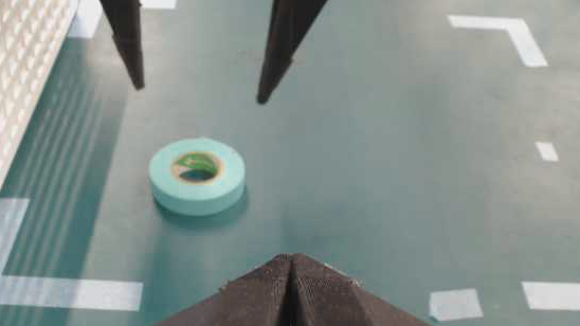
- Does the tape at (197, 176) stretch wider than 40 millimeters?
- yep
